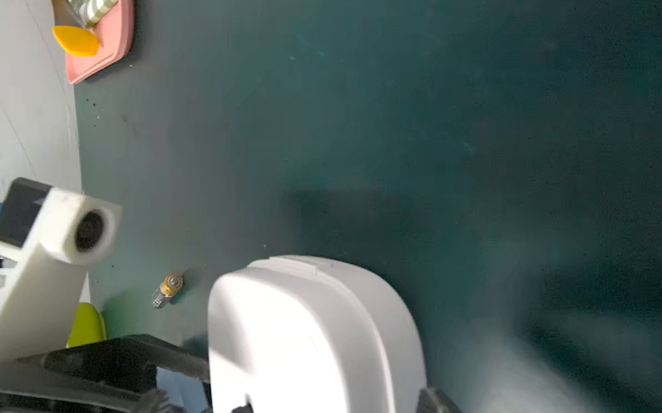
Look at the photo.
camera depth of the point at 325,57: 15.9 cm
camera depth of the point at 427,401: 9.5 cm
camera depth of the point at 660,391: 9.3 cm
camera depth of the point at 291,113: 17.4 cm
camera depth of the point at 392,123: 13.6 cm
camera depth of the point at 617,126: 9.5 cm
